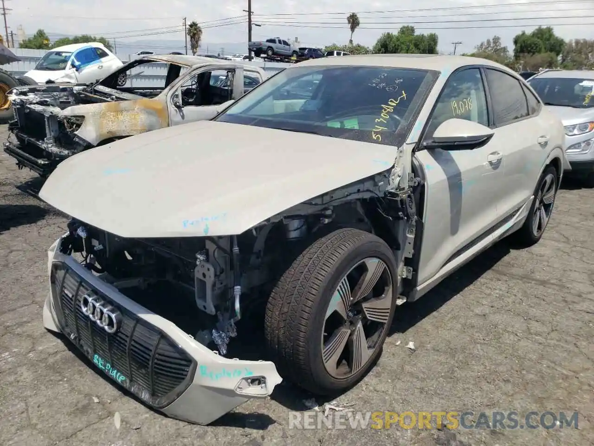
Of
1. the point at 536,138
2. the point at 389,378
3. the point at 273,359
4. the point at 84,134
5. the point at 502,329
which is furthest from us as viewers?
the point at 84,134

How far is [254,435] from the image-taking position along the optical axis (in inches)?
92.1

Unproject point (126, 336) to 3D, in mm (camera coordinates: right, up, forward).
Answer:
(-800, -530, 2338)

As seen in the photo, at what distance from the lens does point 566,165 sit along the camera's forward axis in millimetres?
5086

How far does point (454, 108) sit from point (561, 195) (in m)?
4.79

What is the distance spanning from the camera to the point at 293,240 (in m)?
2.58

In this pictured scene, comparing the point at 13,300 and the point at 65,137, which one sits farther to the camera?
the point at 65,137

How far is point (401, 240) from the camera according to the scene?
9.62 feet

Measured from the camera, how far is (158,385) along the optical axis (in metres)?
2.29

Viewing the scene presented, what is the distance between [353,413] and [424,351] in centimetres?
79

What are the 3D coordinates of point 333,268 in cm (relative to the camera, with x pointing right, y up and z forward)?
(17, -21, 232)

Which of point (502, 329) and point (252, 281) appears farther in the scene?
point (502, 329)

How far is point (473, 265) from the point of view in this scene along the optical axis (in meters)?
4.50

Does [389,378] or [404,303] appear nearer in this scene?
[389,378]

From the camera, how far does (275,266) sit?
8.63 ft

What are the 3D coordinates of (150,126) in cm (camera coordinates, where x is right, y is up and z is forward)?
(-181, 119, 616)

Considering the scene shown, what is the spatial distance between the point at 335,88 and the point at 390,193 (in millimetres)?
1044

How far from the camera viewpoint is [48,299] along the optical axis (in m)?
2.99

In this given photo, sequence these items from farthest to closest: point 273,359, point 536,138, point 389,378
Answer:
point 536,138
point 389,378
point 273,359

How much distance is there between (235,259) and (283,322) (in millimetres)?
368

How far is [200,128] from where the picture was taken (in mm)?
3422

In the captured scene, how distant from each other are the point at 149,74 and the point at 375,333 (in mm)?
12760

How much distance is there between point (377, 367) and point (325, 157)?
1273 millimetres
